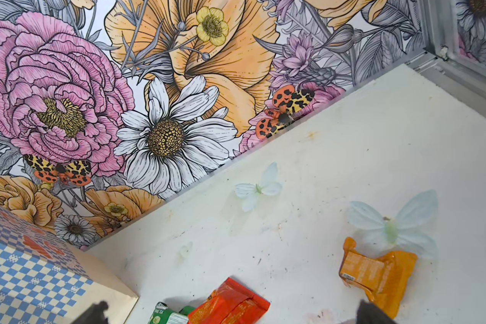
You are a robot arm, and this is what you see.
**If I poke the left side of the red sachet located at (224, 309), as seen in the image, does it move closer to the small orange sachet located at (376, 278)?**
Yes.

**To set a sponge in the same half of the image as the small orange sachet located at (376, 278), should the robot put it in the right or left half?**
Right.

